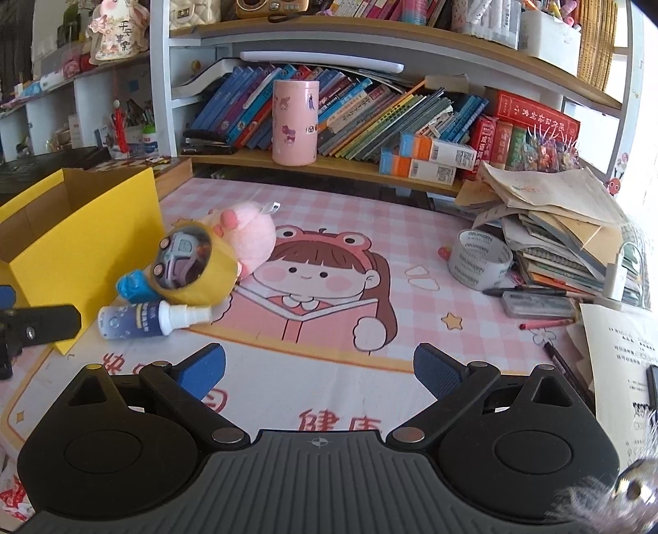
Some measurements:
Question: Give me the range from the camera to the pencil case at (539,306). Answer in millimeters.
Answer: 310mm

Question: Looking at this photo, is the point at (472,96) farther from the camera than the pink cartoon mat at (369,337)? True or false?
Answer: true

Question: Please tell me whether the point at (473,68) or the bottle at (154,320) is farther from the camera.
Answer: the point at (473,68)

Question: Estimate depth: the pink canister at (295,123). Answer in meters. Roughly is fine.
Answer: 0.50m

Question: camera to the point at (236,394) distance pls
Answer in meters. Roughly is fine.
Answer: 0.23m

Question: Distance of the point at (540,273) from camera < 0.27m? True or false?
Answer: false

